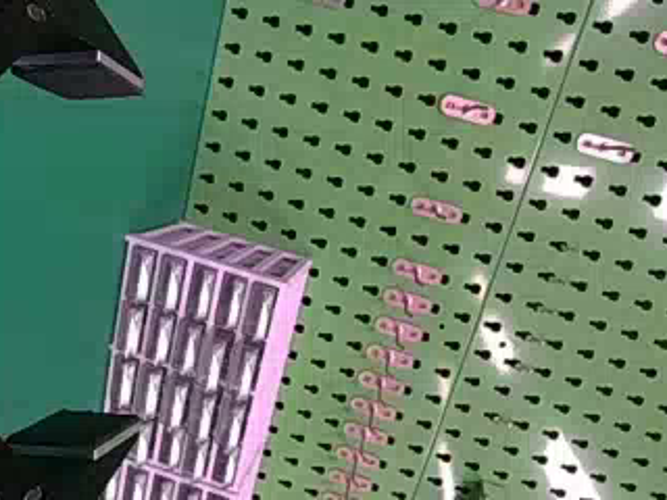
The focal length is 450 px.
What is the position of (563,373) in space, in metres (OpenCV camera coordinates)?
(0.364, 0.196, 0.689)

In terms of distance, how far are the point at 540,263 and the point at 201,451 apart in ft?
1.829

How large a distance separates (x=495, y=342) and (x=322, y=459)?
0.366 m

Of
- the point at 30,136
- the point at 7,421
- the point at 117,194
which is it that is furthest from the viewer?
the point at 117,194

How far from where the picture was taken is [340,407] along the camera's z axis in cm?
76.3

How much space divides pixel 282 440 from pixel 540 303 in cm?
49.7

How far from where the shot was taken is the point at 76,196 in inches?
19.05

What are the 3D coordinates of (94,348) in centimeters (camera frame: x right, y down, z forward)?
(-31.3, 13.0, 60.1)

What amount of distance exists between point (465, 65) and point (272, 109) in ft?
0.947

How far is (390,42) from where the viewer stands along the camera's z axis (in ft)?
2.089

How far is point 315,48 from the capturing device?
0.656 metres

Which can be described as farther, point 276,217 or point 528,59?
point 276,217

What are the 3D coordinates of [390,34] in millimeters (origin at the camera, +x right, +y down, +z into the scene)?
(82, -306, 635)

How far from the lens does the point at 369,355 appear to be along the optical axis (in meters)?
0.735

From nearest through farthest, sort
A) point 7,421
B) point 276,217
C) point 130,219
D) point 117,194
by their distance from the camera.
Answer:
point 7,421 → point 117,194 → point 130,219 → point 276,217

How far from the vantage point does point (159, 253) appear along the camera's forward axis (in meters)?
0.593

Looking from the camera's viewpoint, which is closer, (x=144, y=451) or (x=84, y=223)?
(x=84, y=223)

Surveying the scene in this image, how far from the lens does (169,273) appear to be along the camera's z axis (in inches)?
23.38

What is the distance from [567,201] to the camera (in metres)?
0.638

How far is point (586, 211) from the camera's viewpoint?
0.636 metres

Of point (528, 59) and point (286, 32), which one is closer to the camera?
point (528, 59)

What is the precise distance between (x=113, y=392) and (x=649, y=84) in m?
0.856

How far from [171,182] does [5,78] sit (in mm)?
305
